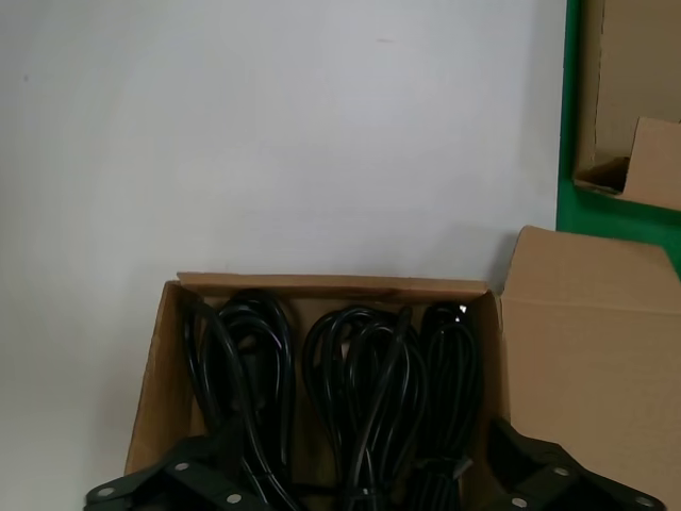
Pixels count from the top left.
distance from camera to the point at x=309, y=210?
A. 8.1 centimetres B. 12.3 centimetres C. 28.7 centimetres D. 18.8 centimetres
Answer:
C.
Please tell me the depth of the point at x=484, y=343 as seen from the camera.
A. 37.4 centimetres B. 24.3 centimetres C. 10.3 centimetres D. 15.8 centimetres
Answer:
B.
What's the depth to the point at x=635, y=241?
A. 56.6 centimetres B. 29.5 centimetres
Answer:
B.
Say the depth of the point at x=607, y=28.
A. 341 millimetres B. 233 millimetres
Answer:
A.
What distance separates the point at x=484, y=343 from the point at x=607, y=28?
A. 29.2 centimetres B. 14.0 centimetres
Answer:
A.
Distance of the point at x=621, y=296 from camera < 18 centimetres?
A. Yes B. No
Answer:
B.
